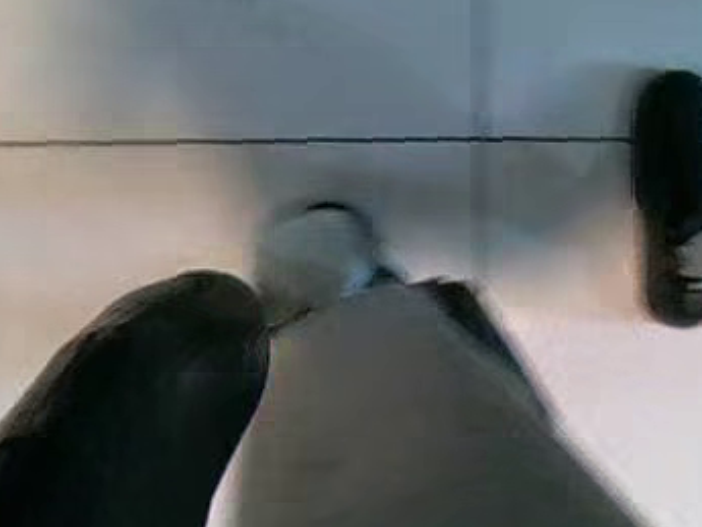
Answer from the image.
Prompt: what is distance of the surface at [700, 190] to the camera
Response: 571 millimetres

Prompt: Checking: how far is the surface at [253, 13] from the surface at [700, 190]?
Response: 334 millimetres

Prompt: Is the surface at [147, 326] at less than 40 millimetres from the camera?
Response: No

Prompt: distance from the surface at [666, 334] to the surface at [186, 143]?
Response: 380 millimetres

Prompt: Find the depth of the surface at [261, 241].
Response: 582 millimetres

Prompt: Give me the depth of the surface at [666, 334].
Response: 617 millimetres

